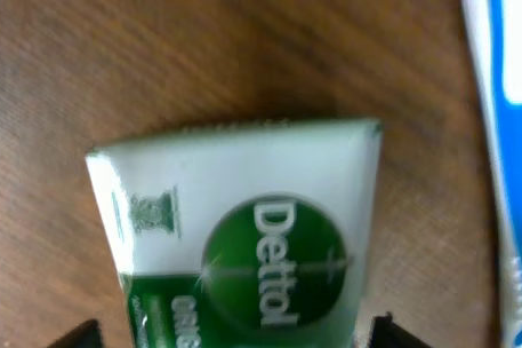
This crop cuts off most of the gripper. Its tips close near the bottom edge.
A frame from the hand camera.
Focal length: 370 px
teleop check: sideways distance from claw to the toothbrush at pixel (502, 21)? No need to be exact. 5cm to the right
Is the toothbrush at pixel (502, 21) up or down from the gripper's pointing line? up
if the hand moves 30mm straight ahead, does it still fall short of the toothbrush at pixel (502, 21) nope
